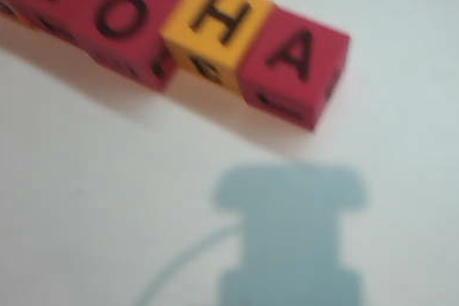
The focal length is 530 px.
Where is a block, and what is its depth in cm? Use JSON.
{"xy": [213, 27], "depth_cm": 31.6}
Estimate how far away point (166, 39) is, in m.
0.32
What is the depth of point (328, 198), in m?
0.33
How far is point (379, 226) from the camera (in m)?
0.33
